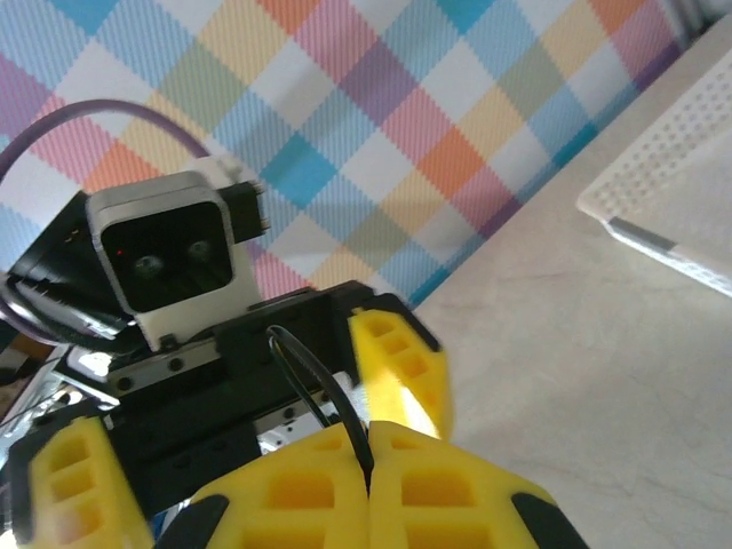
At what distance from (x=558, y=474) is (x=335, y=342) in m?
0.36

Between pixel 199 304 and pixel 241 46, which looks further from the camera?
pixel 241 46

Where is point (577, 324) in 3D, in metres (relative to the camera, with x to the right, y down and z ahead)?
(0.257, 0.057, 0.531)

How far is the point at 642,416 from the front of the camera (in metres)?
0.42

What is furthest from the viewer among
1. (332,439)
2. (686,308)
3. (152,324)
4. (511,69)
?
(511,69)

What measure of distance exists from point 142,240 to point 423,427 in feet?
0.39

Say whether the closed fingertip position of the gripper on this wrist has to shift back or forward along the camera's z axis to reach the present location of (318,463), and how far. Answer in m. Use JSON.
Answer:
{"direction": "back", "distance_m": 0.019}

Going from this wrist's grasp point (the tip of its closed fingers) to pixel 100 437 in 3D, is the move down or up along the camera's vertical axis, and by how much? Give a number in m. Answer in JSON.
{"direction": "down", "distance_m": 0.019}

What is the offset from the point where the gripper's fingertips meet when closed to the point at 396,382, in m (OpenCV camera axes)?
(0.012, 0.005, 0.076)

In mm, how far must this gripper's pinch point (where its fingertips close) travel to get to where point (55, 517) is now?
97

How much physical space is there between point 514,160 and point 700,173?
11.08 inches

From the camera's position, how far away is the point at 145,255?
157mm

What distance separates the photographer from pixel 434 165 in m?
0.73

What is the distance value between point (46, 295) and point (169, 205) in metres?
0.11

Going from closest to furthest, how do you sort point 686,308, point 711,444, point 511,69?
point 711,444 → point 686,308 → point 511,69

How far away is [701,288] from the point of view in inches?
17.75

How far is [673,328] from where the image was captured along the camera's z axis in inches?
17.68

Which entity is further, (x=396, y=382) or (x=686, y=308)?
(x=686, y=308)

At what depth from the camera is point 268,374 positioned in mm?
196

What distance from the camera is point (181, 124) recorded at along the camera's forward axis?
618 mm

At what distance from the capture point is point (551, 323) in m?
0.56

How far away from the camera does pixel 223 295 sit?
0.20m

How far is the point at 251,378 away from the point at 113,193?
9.0cm

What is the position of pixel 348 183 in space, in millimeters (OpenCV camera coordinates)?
(-19, -146, 708)

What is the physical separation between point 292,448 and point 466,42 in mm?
703

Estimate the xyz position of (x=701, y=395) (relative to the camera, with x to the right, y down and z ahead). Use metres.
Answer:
(0.306, 0.107, 0.399)

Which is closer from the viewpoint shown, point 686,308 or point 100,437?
point 100,437
